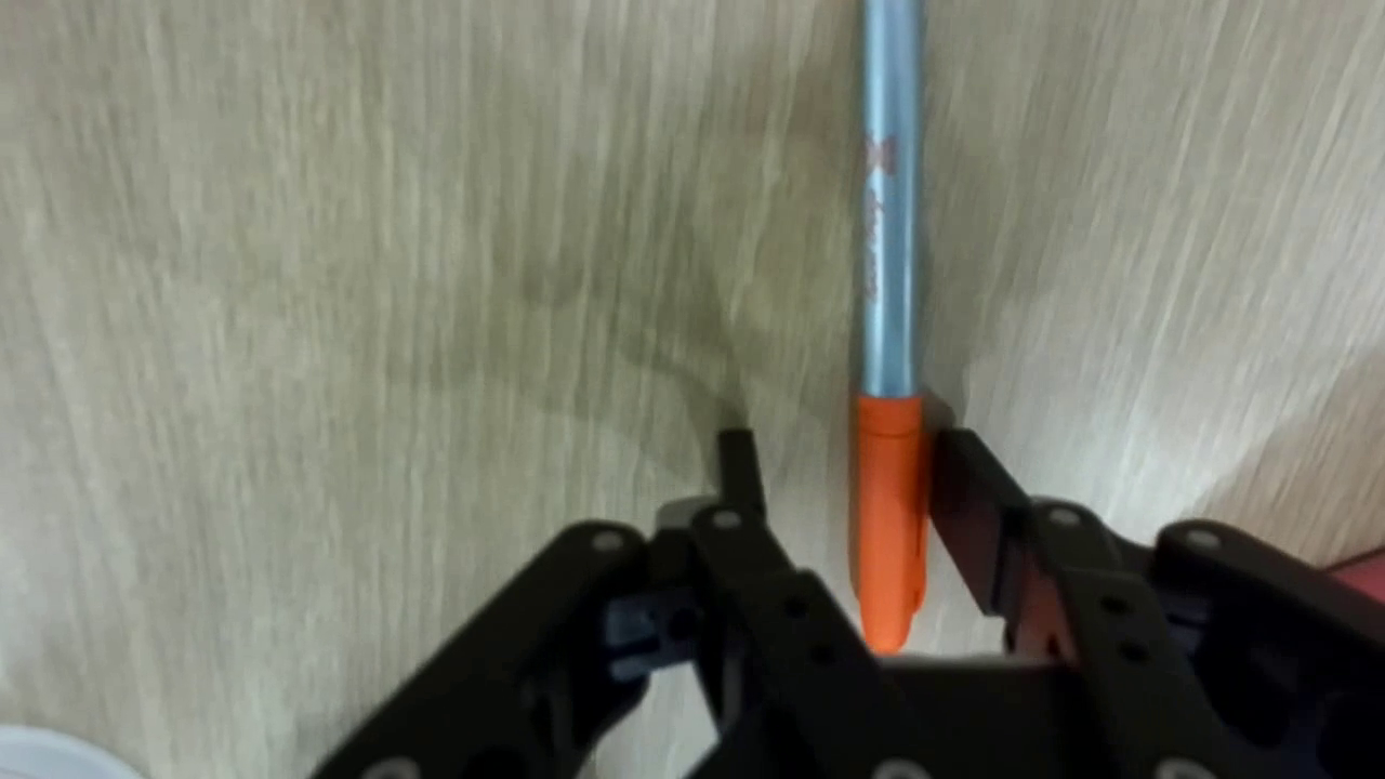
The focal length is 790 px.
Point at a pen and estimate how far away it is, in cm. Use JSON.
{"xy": [892, 456], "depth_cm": 15.5}
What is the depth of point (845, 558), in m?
0.17
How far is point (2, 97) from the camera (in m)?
0.14
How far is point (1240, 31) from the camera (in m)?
0.14
